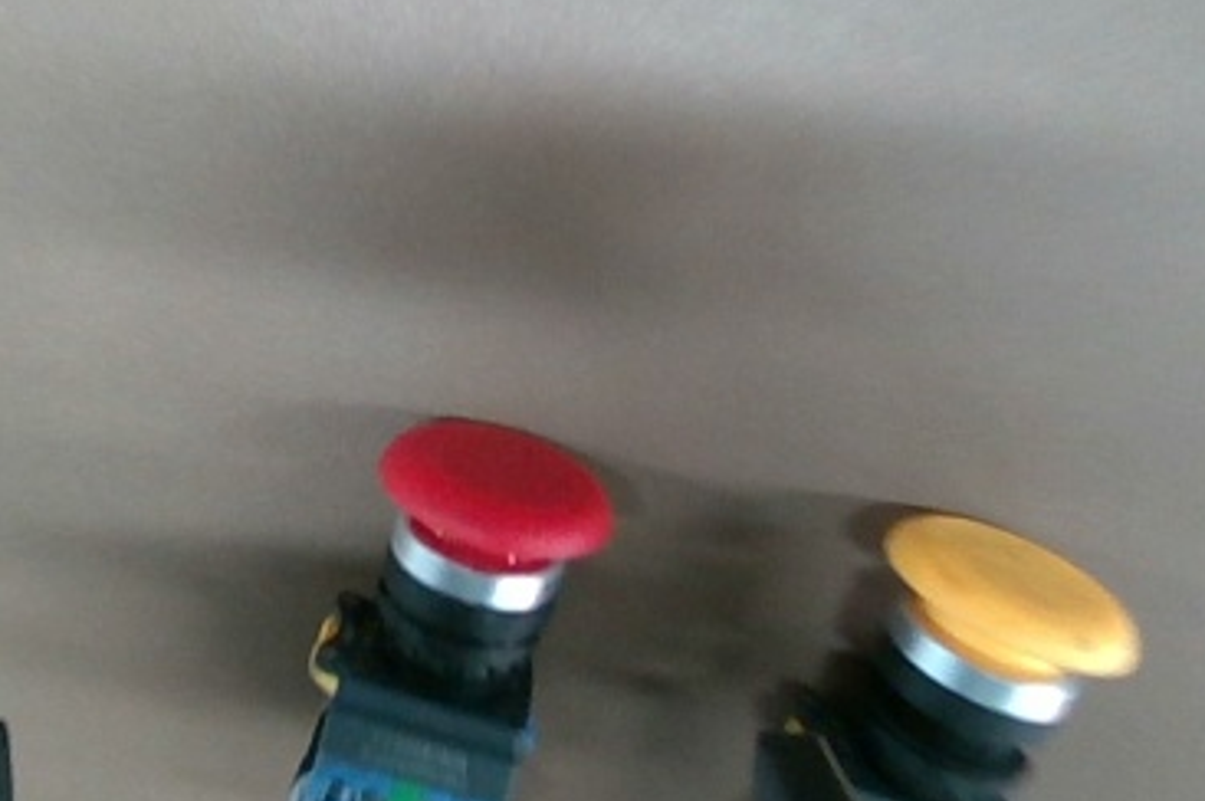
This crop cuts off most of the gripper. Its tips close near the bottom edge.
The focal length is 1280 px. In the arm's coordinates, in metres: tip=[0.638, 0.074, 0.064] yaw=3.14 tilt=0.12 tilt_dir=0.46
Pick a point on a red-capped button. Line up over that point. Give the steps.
Red-capped button: at (487, 494)
Going straight down, the gripper lands at: (436, 624)
Error right in the picture ≈ 0.008 m
Error up in the picture ≈ 0.021 m
Picture right, in the arm's axes = (cos(yaw), sin(yaw)) = (cos(3.14), sin(3.14)) = (-1.000, 0.002)
Picture up, in the arm's axes = (-sin(yaw), cos(yaw)) = (-0.002, -1.000)
Move = error right × picture right + error up × picture up = 0.008 × (-1.000, 0.002) + 0.021 × (-0.002, -1.000) = (-0.008, -0.021) m
Target = tip + move = (0.638, 0.074) + (-0.008, -0.021) = (0.630, 0.053) m
Distance to move = √((-0.008)² + (-0.021)²) = 0.022 m
Lined up to begin with (within 0.02 m)? 0.022 ≥ 0.02, so no
